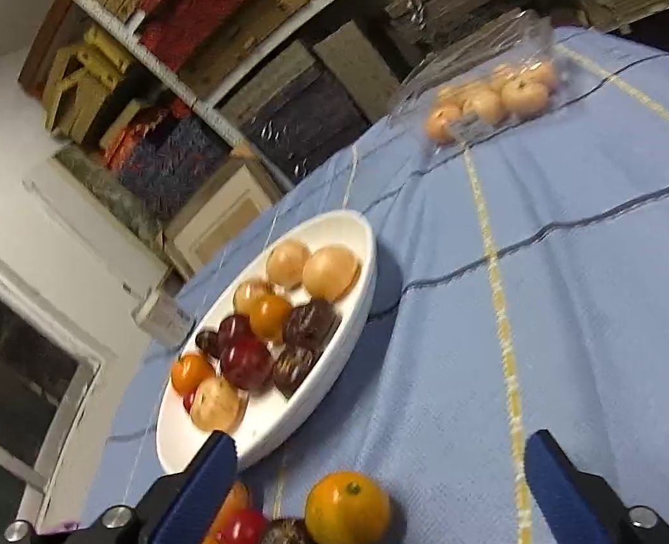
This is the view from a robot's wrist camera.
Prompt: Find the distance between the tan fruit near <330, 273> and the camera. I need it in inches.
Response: 11.5 in.

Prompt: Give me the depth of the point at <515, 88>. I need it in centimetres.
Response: Its depth is about 30.4 cm.

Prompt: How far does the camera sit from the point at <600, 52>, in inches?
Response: Maybe 11.6 in.

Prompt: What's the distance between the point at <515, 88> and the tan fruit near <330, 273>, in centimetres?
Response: approx 23.4 cm

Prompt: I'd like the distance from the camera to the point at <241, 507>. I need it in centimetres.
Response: Its depth is about 20.1 cm.

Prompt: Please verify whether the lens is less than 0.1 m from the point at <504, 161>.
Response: nope

